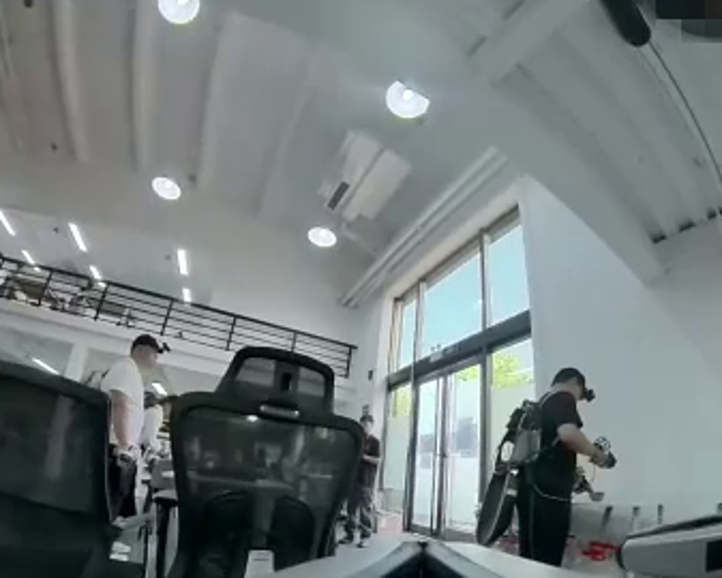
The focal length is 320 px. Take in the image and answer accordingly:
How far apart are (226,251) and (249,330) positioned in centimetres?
154.5

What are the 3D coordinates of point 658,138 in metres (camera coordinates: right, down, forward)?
(1.562, -0.975, 1.365)

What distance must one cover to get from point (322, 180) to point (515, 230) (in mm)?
3078

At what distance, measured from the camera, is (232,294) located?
593.6 cm

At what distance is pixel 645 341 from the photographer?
179.1 cm

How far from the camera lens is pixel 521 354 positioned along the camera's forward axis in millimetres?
3282

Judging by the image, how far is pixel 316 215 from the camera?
6.041m

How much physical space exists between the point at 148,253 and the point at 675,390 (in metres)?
7.182

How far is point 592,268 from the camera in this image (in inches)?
96.82

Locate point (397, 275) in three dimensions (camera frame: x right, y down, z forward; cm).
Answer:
(63.8, -25.8, 584.2)

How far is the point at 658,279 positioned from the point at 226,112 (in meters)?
5.563

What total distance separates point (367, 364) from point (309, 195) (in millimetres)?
3161

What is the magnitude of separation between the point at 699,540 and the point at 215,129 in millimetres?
5996

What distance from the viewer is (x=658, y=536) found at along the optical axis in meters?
0.105

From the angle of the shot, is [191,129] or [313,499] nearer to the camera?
[313,499]

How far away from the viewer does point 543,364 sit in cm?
256.6

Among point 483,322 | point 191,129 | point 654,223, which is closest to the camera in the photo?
point 654,223

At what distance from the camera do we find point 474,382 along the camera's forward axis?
3828 millimetres

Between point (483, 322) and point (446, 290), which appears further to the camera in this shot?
point (446, 290)

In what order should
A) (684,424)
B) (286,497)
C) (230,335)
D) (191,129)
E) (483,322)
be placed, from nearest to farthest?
(286,497) → (684,424) → (483,322) → (191,129) → (230,335)

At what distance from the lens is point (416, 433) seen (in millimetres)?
4462

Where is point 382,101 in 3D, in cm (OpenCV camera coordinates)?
(20.9, -243.4, 415.3)

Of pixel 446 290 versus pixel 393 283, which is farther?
pixel 393 283
